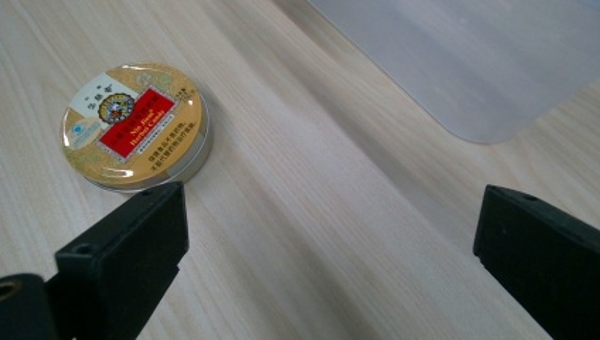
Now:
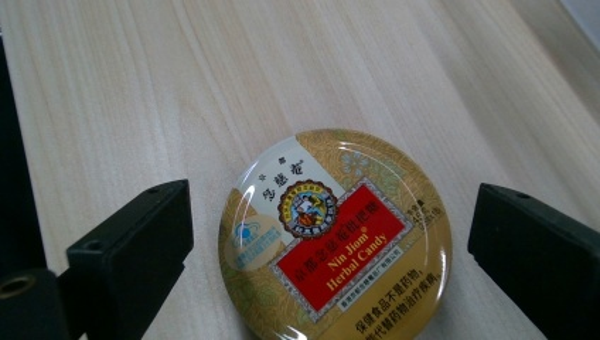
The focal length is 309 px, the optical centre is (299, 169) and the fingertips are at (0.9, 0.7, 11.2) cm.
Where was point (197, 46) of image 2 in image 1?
[51, 48]
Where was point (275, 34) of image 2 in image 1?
[106, 31]
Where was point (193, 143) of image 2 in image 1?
[54, 106]
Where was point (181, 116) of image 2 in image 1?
[44, 92]
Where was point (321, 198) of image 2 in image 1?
[124, 101]
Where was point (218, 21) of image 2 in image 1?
[65, 31]
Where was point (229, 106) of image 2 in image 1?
[78, 79]
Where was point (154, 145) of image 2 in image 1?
[24, 112]
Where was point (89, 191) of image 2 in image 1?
out of view
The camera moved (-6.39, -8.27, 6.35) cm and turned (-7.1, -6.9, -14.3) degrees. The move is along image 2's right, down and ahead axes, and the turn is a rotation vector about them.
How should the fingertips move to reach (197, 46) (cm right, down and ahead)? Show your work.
Match in image 1: (51, 48)
Lens distortion: small
Corrected for the turn = (51, 48) rotated by (7.1, 6.9, 14.3) degrees = (133, -40)
Parallax in y = -40 - 46 = -86 px
Pixels from centre = -40 - 169 = -209 px
Depth = (focal length · move down - pixels from centre · move ahead) / parallax = (309 · (-8.27) - (-209) · 6.35) / (-86) = (-2555.43 - (-1327.15)) / (-86) = -1228.28 / (-86) = 14.3 cm
Right of the camera = (x - centre x) · depth / focal length = (197 - 299) · 14.3 / 309 = -4.7 cm
Down from the camera = (y - centre y) · depth / focal length = (46 - 169) · 14.3 / 309 = -5.7 cm
From the fingertips = (right, down, depth) - fingertips = (-4.7, -5.7, 14.3) - (0.9, 0.7, 11.2) = (-5.6, -6.4, 3.1) cm
Would closing now pinch that exact spot? no
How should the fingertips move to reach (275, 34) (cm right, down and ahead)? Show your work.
Match in image 1: (106, 31)
Lens distortion: small
Corrected for the turn = (106, 31) rotated by (7.1, 6.9, 14.3) degrees = (186, -48)
Parallax in x = 186 - 275 = -89 px
Pixels from centre = 186 - 299 = -113 px
Depth = (focal length · move right - pixels from centre · move ahead) / parallax = (309 · (-6.39) - (-113) · 6.35) / (-89) = (-1974.51 - (-717.55)) / (-89) = -1256.96 / (-89) = 14.1 cm
Right of the camera = (x - centre x) · depth / focal length = (275 - 299) · 14.1 / 309 = -1.1 cm
Down from the camera = (y - centre y) · depth / focal length = (34 - 169) · 14.1 / 309 = -6.2 cm
From the fingertips = (right, down, depth) - fingertips = (-1.1, -6.2, 14.1) - (0.9, 0.7, 11.2) = (-2.0, -6.9, 2.9) cm
Would closing now pinch that exact spot? no
